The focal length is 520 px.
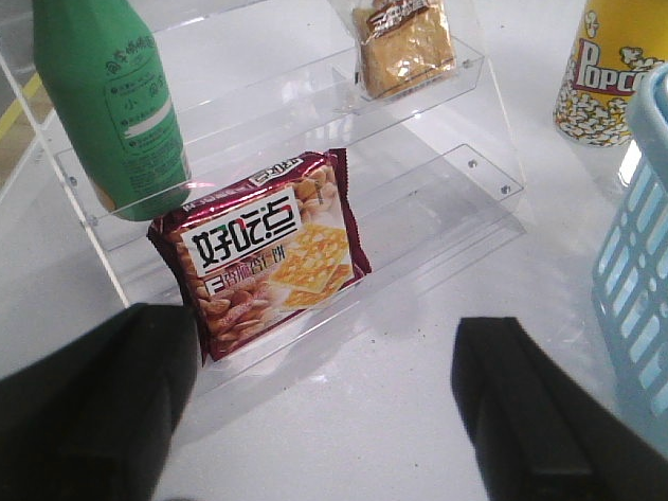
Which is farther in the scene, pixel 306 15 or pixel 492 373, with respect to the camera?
pixel 306 15

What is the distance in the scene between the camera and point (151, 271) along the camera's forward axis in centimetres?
45.7

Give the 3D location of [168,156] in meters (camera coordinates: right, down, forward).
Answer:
(-0.106, -0.061, 0.332)

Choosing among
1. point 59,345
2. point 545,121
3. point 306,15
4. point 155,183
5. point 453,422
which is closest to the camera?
point 155,183

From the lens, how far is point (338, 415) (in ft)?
1.245

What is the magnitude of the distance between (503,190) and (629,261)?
15.0cm

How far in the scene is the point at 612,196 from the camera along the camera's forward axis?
51.3cm

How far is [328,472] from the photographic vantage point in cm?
35.6

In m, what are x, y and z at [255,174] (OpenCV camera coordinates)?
(-0.055, -0.054, 0.363)

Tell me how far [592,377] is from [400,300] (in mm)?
153

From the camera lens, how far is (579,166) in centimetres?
54.0

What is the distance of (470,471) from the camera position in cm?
35.6

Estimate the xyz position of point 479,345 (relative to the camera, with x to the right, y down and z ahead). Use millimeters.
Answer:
(27, 18, 99)

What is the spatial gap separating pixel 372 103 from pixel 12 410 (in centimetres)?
37.7

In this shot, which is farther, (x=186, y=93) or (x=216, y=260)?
(x=186, y=93)

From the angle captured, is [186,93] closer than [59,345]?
No

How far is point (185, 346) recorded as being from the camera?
10.5 cm

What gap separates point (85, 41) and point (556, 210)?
42.3 centimetres

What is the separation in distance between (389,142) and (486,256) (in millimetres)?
176

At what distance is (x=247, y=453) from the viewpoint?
36.4cm

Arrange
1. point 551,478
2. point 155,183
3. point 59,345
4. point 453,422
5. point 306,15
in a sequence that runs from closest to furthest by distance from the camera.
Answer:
point 551,478 < point 155,183 < point 453,422 < point 59,345 < point 306,15

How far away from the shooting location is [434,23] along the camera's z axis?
0.417m

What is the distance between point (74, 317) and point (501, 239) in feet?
1.230
